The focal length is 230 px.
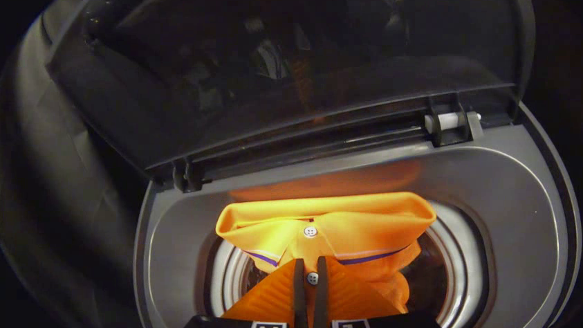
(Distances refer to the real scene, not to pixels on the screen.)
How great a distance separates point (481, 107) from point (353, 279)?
0.146 metres

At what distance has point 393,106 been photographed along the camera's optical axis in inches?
4.86

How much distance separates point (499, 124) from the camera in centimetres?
9.7

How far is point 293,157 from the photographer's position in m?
0.152

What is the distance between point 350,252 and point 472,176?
9.9cm

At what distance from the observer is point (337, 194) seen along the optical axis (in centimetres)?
15.3

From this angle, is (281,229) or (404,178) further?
(281,229)

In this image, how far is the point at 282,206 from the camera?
0.515ft

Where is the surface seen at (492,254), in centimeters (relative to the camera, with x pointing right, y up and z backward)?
(14.0, -7.4, -9.9)

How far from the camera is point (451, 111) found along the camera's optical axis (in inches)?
4.21

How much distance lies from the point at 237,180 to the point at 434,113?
0.459ft

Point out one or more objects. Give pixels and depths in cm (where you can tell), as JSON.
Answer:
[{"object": "drum", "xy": [456, 279], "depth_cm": 11.5}, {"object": "orange shirt", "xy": [339, 233], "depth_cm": 13.9}, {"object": "washing machine", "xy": [512, 210]}, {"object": "dark see-through lid", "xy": [290, 43]}]

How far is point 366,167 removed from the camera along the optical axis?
127 mm

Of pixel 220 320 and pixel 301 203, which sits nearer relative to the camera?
pixel 220 320

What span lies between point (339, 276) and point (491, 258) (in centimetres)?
11.6

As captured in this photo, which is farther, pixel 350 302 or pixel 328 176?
pixel 328 176

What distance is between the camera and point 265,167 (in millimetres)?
157

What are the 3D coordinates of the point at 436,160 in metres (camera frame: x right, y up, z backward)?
(0.084, 0.003, -0.114)
